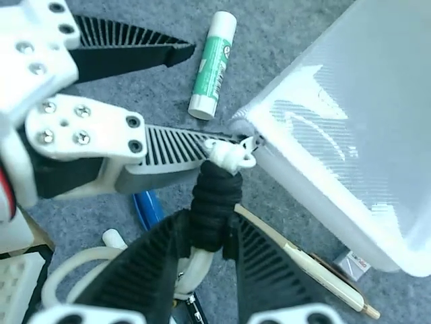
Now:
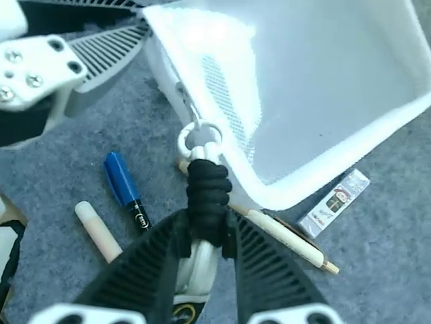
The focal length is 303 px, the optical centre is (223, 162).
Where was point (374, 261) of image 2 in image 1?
[418, 305]
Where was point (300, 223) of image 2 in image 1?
[339, 263]
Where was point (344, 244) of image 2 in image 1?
[385, 285]
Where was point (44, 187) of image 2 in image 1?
[70, 211]
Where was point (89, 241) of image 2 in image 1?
hidden
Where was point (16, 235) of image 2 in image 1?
[43, 261]
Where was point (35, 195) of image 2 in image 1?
[62, 219]
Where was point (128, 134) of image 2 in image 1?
hidden
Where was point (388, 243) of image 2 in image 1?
out of view
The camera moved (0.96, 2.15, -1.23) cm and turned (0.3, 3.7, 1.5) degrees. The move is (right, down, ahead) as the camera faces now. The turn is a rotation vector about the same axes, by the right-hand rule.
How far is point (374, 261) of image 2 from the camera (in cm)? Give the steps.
Match in image 1: (418, 305)
Lens distortion: small
Without the rotation = (418, 305) rotated by (-0.3, -3.7, -1.5) degrees = (395, 297)
Shift in y = 297 - 261 = 36 px
Pixels from centre = 297 - 162 = 135 px
Depth = (focal length * move down - pixels from centre * move ahead) / shift = (303 * 2.15 - 135 * (-1.23)) / 36 = (651.45 - (-166.05)) / 36 = 817.5 / 36 = 22.7 cm
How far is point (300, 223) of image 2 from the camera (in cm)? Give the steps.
Match in image 1: (339, 263)
Lens distortion: small
Without the rotation = (339, 263) rotated by (-0.3, -3.7, -1.5) degrees = (320, 260)
Shift in y = 260 - 223 = 37 px
Pixels from centre = 260 - 162 = 98 px
Depth = (focal length * move down - pixels from centre * move ahead) / shift = (303 * 2.15 - 98 * (-1.23)) / 37 = (651.45 - (-120.54)) / 37 = 771.99 / 37 = 20.9 cm
